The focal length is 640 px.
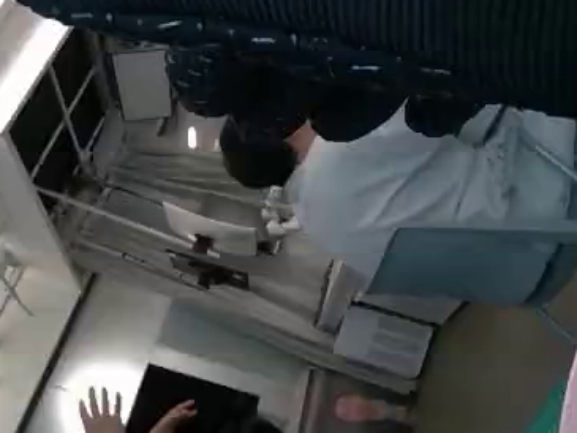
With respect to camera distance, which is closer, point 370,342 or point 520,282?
point 520,282

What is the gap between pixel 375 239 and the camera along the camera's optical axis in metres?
1.37

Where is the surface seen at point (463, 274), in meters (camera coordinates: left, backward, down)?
(-0.388, -1.424, 0.127)

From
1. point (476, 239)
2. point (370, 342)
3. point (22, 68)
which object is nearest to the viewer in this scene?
point (476, 239)

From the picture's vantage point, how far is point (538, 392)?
8.070ft

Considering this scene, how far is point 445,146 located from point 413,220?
20.7cm

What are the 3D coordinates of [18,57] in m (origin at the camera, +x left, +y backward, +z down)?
(1.296, -2.984, -0.762)

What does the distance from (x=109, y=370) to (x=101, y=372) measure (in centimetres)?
5.2

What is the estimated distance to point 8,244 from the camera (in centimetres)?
398.4

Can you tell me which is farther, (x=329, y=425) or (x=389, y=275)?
(x=329, y=425)

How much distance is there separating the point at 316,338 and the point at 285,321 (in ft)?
0.78

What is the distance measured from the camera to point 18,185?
127.38 inches

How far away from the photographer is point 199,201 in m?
4.91

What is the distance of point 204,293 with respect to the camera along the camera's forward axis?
14.091ft

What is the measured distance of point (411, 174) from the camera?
136.9 cm

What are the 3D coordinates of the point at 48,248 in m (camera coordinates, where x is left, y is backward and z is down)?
(1.496, -3.914, 0.201)

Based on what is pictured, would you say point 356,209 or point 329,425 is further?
point 329,425

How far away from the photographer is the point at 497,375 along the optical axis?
2.92 m

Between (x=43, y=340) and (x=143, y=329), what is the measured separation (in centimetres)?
66.0

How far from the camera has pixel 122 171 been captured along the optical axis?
4.95 m

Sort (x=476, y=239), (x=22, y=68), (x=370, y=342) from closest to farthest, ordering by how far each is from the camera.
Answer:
(x=476, y=239), (x=22, y=68), (x=370, y=342)

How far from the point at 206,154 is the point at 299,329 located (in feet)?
5.53

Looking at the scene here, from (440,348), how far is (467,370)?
0.62 metres
